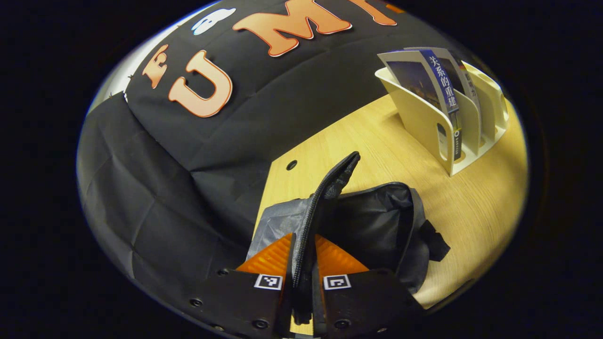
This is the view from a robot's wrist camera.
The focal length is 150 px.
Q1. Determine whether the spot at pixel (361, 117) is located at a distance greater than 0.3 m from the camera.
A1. yes

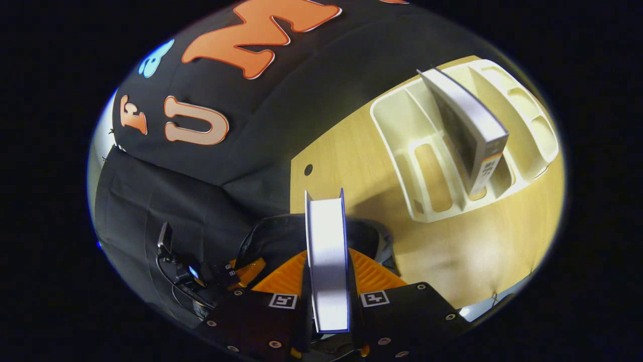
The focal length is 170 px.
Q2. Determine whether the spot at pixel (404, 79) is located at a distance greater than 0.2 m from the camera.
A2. yes

